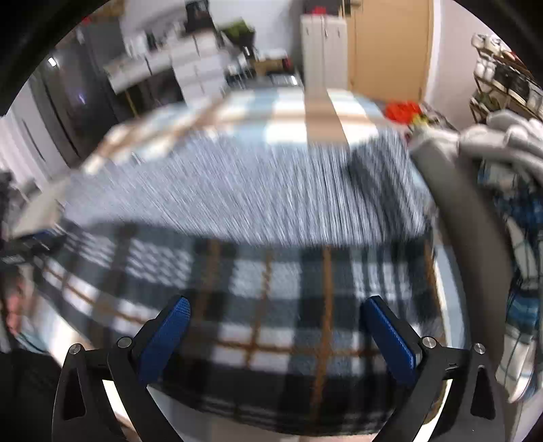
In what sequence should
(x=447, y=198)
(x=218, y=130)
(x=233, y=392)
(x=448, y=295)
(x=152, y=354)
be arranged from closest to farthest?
(x=152, y=354), (x=233, y=392), (x=448, y=295), (x=447, y=198), (x=218, y=130)

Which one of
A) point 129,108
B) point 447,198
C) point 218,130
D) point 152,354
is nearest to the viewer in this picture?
point 152,354

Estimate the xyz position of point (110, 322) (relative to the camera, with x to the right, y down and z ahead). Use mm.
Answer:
(-143, 75, 125)

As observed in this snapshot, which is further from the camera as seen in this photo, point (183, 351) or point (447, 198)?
point (447, 198)

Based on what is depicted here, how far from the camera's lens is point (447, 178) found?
0.584ft

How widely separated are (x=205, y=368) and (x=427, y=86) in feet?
6.961

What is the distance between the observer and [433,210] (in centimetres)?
19.1

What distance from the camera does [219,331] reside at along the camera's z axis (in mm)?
125

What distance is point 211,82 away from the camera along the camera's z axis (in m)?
1.019

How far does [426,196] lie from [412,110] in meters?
1.402

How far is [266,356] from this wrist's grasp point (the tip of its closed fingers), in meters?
0.042

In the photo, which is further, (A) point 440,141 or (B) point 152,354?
(A) point 440,141

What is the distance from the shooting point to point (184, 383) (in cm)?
10.4

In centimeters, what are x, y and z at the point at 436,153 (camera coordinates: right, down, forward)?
(19.6, -10.0, 18.8)

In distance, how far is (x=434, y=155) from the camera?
193 millimetres

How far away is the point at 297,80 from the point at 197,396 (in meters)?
1.206

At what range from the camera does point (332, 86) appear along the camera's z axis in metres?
1.024

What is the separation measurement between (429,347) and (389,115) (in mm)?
1562

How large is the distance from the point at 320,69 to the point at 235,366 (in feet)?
4.485

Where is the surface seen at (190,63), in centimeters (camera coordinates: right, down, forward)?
(-53.8, -105.7, 88.7)

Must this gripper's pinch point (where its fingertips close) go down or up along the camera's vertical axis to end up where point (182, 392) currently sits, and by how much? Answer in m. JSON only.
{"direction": "down", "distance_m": 0.070}

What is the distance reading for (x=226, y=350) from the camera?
4.64 inches

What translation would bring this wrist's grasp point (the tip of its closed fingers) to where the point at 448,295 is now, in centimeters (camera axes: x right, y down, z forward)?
(15.3, 1.8, 0.6)

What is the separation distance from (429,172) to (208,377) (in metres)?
0.309

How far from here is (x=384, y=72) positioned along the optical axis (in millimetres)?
1148

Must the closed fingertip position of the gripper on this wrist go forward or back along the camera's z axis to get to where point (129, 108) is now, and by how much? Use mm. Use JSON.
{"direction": "forward", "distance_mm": 994}
